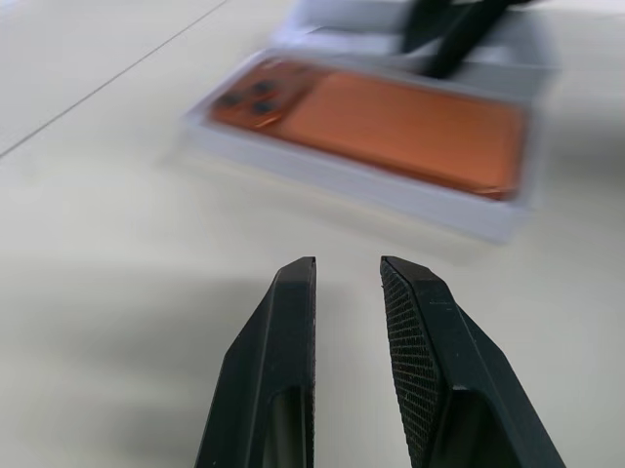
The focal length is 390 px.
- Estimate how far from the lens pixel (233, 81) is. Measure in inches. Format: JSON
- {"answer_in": 9.0}
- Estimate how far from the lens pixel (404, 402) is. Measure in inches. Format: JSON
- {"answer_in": 2.9}
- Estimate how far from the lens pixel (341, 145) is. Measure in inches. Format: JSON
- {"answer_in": 7.3}
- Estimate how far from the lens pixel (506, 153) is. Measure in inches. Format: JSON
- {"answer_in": 7.2}
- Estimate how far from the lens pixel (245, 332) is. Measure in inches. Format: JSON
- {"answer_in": 2.7}
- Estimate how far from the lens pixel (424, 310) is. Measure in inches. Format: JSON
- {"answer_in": 2.7}
